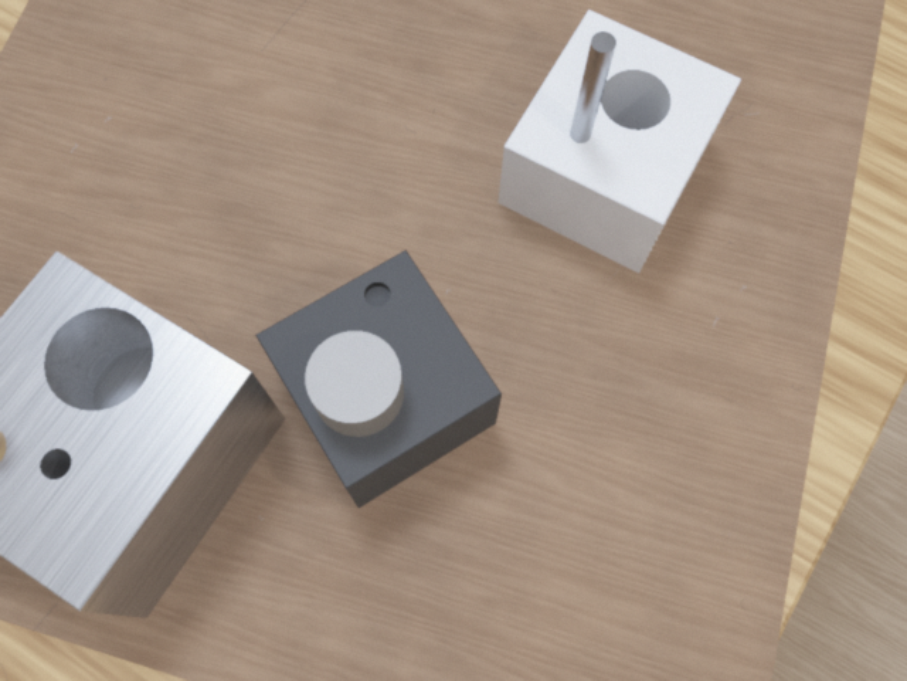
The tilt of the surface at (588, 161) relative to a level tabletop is 0°.
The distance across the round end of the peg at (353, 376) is 33 mm.
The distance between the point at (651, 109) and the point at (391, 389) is 177 mm.
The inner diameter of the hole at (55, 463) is 10 mm.
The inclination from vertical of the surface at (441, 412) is 90°.
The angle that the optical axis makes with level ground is 71°.
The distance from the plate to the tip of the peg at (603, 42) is 58 mm.
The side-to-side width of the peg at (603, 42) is 9 mm.
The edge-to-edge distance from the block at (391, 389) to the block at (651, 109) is 59 mm.
